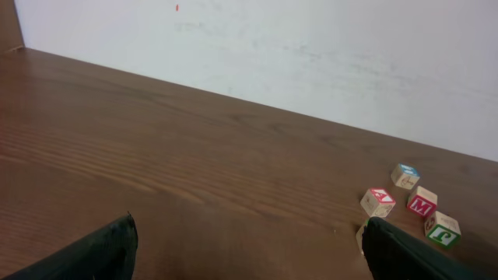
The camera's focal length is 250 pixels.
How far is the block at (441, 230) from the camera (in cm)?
34.8
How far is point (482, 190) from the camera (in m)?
0.50
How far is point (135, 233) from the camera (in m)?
0.10
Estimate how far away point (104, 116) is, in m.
0.42
